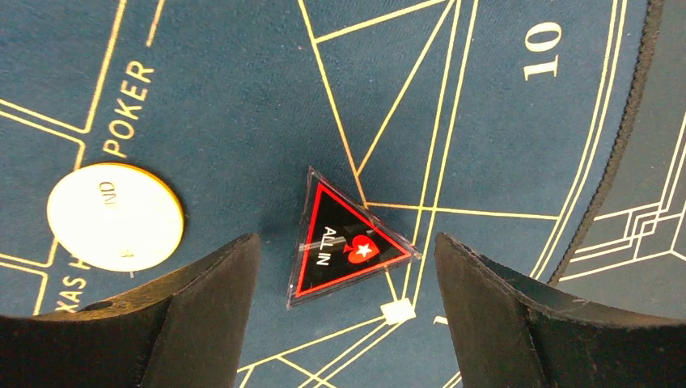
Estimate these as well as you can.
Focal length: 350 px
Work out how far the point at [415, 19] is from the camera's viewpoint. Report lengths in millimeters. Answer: 135 millimeters.
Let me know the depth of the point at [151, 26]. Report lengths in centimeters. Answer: 12.0 centimeters.
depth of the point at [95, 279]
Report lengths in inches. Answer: 6.0 inches.
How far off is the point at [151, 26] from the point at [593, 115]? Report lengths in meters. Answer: 0.193 meters.
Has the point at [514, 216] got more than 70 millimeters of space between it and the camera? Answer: Yes.
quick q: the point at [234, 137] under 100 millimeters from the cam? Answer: No.
